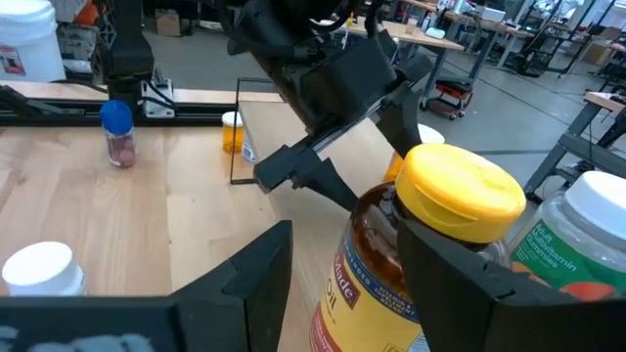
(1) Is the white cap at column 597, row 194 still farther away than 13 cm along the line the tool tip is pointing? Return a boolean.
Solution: False
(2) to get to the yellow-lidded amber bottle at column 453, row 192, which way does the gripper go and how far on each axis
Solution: Right by 4.0 cm, then up by 1.0 cm, then forward by 1.1 cm
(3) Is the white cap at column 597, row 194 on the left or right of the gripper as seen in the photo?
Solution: Right
